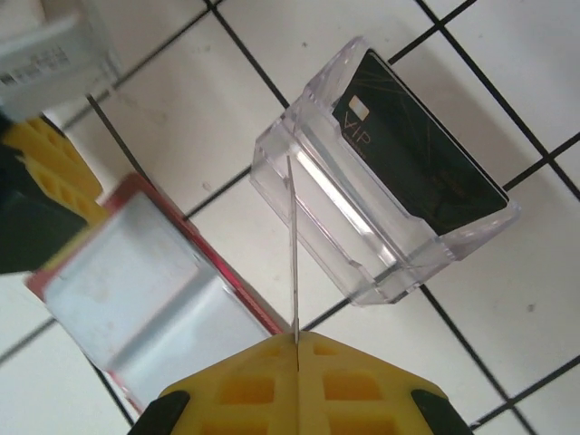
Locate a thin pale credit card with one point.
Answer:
(294, 246)

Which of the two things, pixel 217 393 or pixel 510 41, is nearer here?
pixel 217 393

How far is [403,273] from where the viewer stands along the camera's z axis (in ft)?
0.673

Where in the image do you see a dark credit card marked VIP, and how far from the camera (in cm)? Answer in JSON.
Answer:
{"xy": [418, 150], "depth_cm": 15.9}

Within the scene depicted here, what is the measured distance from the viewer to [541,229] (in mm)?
201

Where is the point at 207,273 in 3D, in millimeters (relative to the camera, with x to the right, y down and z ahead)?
(-50, 32, 218)

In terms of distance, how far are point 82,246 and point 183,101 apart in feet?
0.368

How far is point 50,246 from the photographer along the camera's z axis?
161 millimetres

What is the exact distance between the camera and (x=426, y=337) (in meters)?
0.208

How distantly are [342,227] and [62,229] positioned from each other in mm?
144

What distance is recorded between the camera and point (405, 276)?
205mm

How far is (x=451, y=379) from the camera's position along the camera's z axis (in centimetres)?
20.6

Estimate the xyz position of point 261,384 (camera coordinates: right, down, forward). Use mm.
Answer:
(-6, 32, 70)

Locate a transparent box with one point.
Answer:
[381,190]

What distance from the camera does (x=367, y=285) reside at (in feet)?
0.694

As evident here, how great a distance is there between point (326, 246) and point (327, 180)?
0.130ft

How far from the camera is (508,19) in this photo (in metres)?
0.205

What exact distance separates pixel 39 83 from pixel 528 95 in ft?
0.777

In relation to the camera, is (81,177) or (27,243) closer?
(27,243)

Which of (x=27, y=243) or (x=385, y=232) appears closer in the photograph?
(x=27, y=243)
